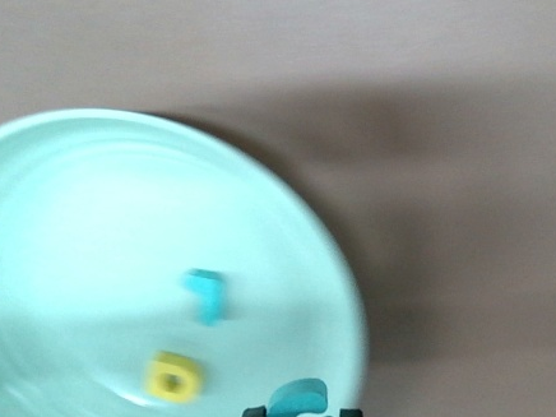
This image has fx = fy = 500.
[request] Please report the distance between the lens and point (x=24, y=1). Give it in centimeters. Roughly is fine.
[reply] About 21 centimeters from the camera.
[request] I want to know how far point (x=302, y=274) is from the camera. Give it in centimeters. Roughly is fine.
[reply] I'd estimate 21 centimeters.
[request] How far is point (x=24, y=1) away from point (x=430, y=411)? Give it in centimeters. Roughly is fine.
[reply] Somewhere around 25 centimeters.
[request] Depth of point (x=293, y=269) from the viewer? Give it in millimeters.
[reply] Approximately 212 millimeters.
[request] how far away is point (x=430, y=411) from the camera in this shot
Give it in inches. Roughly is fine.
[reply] 9 inches.
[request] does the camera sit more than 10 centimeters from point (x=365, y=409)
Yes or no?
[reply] Yes.
